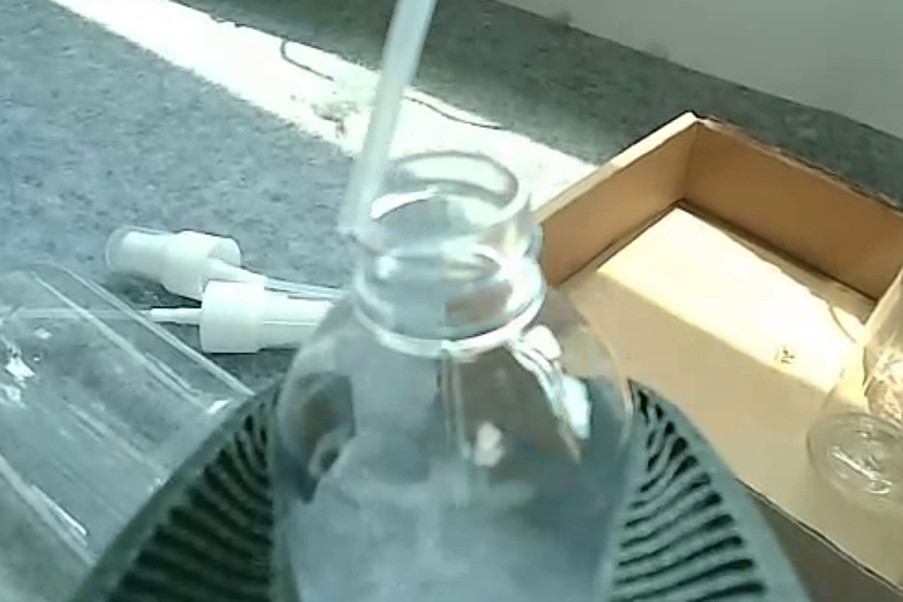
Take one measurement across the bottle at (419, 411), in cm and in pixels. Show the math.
True size ≈ 4.4 cm
Edge pixels: (277, 411), (628, 411)
Apparent size = 628 − 277 = 351 px
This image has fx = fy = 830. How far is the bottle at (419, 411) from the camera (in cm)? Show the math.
Distance = focal length × true size ÷ apparent size = 830 × 4.4 ÷ 351 = 10.4 cm
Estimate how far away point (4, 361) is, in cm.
25.6
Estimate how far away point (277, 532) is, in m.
0.095
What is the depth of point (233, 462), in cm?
9.8
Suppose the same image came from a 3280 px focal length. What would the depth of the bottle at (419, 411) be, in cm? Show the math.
Distance = focal length × true size ÷ apparent size = 3280 × 4.4 ÷ 351 = 41.1 cm
